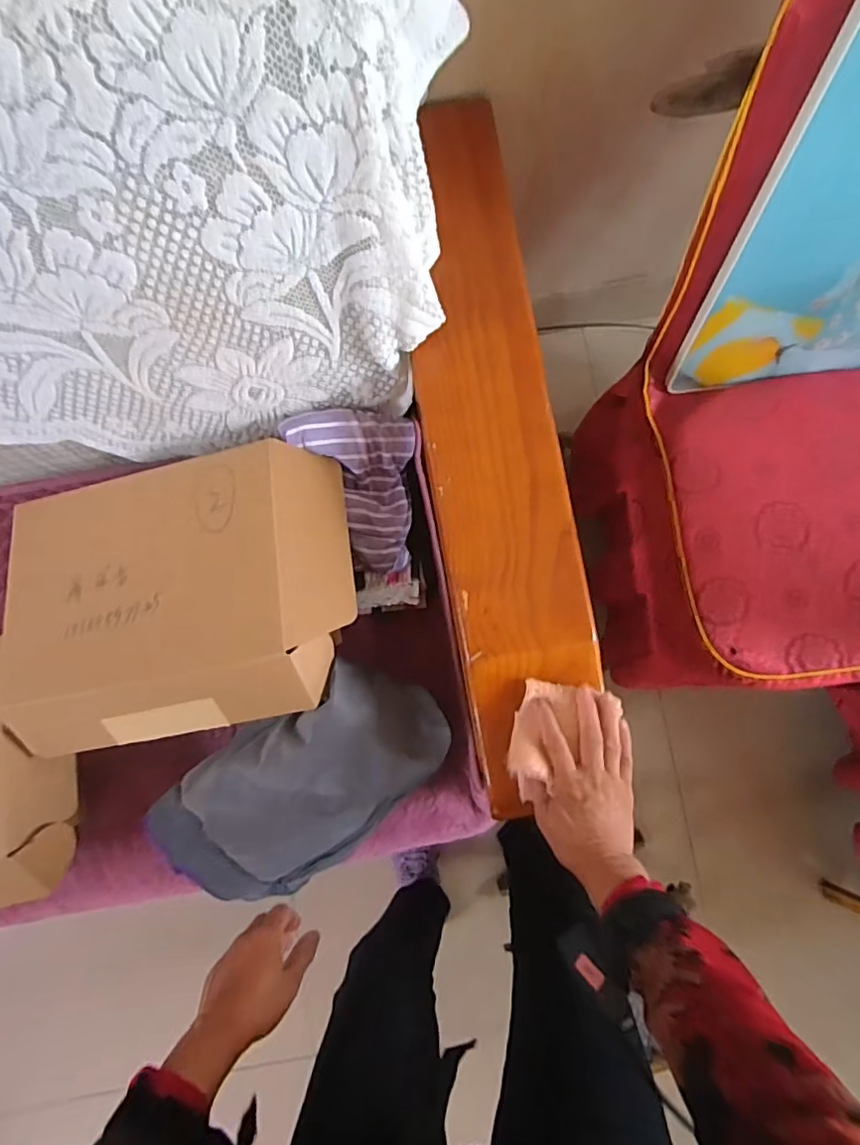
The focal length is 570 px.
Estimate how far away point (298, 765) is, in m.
0.63
